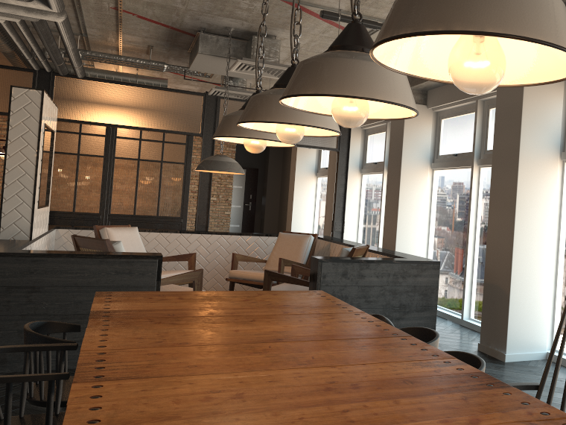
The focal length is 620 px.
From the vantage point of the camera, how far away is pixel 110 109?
913 cm

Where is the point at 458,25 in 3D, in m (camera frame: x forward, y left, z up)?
(0.84, -0.24, 0.26)

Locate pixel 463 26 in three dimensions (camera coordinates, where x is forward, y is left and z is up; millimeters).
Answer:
(836, -246, 262)

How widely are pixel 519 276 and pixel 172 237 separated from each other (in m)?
4.79

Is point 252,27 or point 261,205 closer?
point 252,27

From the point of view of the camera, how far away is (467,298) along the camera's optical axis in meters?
6.86

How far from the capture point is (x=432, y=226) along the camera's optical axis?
800 cm

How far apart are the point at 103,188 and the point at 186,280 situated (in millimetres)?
4632

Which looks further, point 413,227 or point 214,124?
point 214,124

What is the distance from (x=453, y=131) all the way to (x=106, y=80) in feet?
15.1

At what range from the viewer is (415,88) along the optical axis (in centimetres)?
792

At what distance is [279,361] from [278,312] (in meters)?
0.92

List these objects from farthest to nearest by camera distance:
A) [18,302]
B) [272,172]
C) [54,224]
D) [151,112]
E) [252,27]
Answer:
[272,172], [54,224], [151,112], [252,27], [18,302]

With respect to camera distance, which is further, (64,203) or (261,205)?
(261,205)

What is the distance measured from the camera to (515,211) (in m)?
5.18

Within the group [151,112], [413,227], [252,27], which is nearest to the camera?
[252,27]

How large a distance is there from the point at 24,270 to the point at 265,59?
10.8 ft

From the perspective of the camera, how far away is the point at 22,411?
2.61m

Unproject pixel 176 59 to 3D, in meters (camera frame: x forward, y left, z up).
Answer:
(9.06, 1.36, 2.06)

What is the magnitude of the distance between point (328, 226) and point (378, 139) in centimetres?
176

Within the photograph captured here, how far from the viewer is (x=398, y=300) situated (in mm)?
5601

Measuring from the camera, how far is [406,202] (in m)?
7.94

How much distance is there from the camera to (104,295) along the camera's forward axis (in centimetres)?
338
